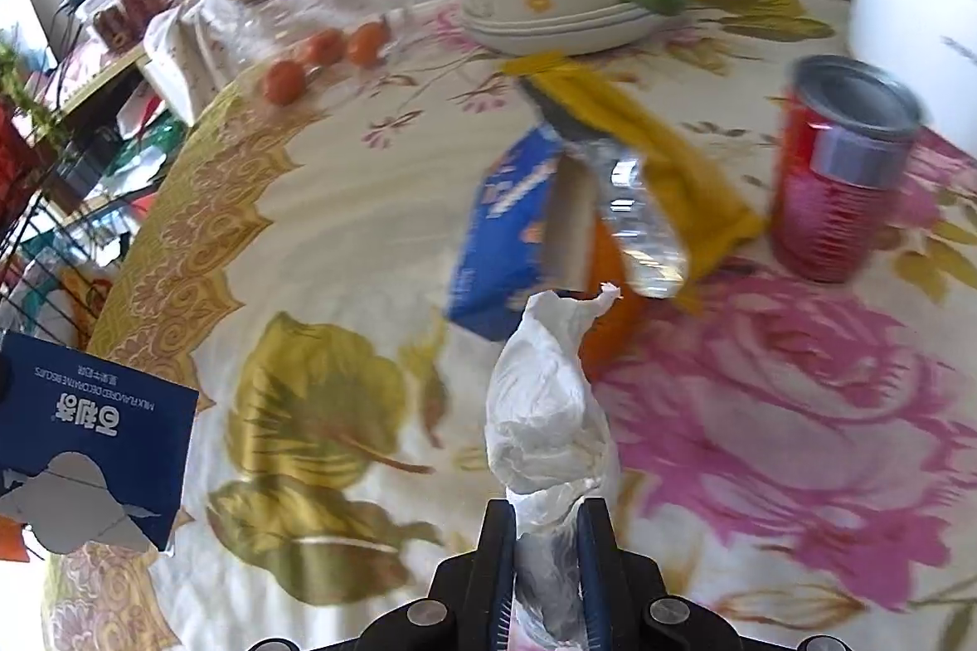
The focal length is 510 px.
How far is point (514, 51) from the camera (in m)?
0.291
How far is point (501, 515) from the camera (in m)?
0.110
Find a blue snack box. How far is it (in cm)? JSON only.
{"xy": [511, 233], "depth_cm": 17.5}
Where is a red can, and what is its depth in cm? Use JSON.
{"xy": [843, 167], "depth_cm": 13.4}
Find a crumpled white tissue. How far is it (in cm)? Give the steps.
Location: (548, 407)
Edge pixels: (488, 467), (619, 467)
Apparent size = 619 - 488 = 131 px
True size ≈ 3.2 cm
Distance = focal length · true size / apparent size = 510 · 3.2 / 131 = 12.5 cm
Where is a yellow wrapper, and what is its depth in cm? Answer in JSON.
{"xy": [644, 150], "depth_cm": 17.0}
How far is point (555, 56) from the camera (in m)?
0.195
